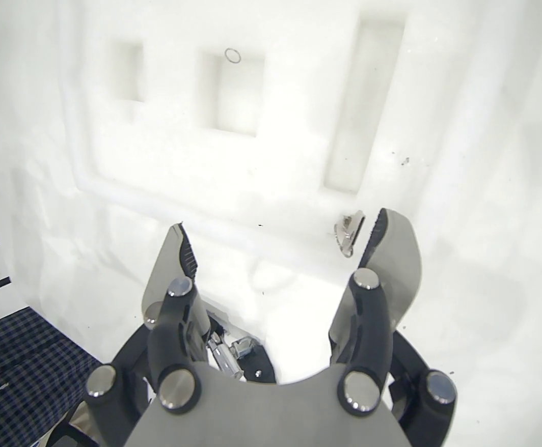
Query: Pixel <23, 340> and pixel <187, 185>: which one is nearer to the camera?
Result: pixel <187, 185>
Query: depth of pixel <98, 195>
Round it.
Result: 23 centimeters
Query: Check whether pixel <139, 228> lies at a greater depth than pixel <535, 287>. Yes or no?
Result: yes
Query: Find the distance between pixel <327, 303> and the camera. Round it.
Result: 21 centimeters
